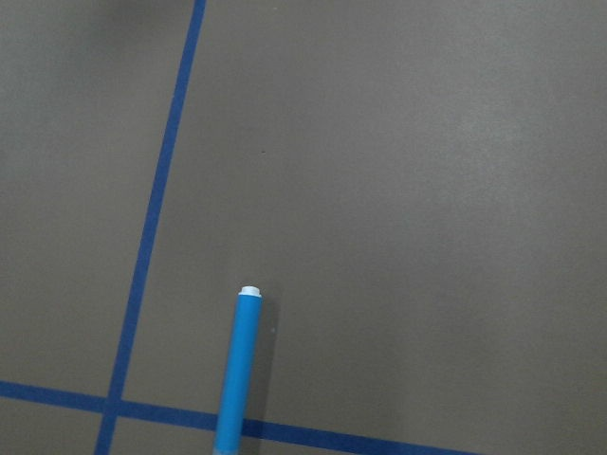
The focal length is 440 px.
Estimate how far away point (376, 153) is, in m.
0.315
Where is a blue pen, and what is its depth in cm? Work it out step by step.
Location: (241, 354)
Endpoints: (226, 369), (250, 373)
Size in pixels = sqrt((250 - 226)**2 + (373 - 369)**2) = 24 px
Actual size ~ 1.5 cm
Distance = focal length * actual size / size in pixels = 440 * 1.5 / 24 = 27.5 cm
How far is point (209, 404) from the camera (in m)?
0.293
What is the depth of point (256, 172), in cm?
32.4
